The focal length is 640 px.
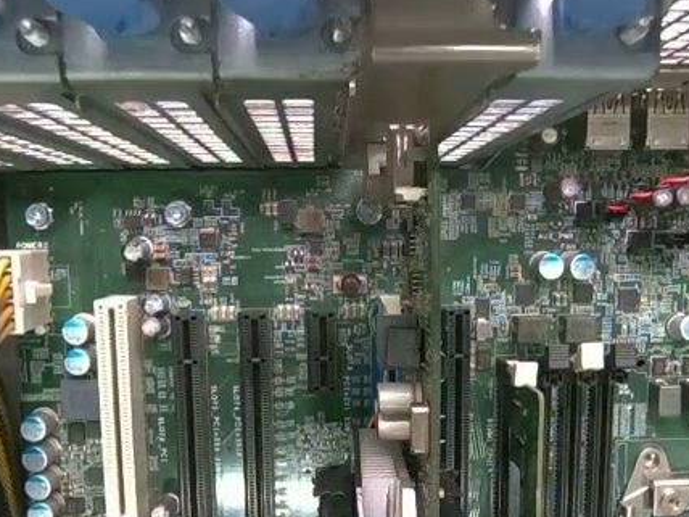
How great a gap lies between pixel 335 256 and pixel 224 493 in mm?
83

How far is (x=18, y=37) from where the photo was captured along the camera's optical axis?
86mm

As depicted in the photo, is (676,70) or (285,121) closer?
(285,121)

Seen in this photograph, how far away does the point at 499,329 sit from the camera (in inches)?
7.90

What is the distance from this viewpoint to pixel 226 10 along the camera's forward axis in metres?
0.087

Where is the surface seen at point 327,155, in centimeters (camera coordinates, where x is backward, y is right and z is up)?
(-17.2, -0.4, 2.7)

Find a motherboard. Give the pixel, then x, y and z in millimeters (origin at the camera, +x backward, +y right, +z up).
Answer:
(288, 332), at (-198, -17, -23)

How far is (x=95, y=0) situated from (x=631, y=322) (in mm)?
182

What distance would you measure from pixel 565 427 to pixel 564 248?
0.187 ft

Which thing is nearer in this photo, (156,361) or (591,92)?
(591,92)

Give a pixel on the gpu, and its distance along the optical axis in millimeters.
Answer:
[403,395], 124 millimeters

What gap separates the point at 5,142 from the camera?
0.140 m

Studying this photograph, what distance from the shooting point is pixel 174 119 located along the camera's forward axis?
0.119 metres

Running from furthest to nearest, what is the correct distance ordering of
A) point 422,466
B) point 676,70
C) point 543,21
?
point 676,70 > point 422,466 > point 543,21

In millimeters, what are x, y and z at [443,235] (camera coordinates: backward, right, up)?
(-200, 31, 7)

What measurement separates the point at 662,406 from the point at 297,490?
4.70 inches

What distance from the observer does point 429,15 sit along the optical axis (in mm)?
85

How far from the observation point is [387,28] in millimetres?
85

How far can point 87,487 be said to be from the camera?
0.642ft
